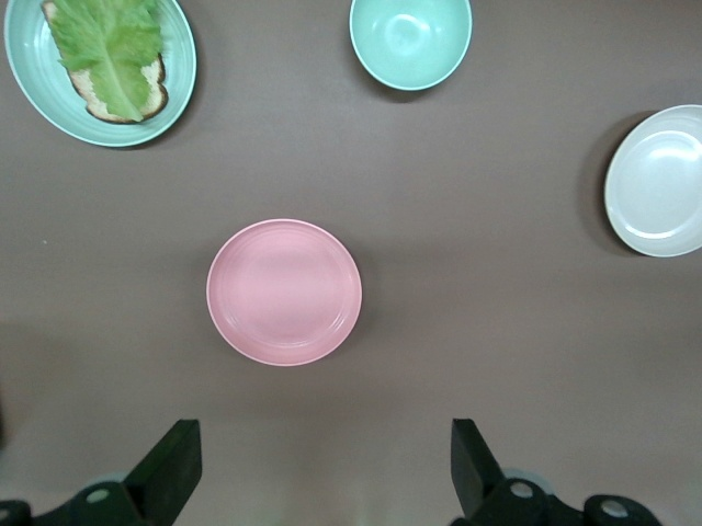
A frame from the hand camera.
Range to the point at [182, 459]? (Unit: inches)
5 in
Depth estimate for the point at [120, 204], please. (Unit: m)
0.53 m
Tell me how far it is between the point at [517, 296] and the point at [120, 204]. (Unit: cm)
54 cm
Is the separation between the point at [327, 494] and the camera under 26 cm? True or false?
False
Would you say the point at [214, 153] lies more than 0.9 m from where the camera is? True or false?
False
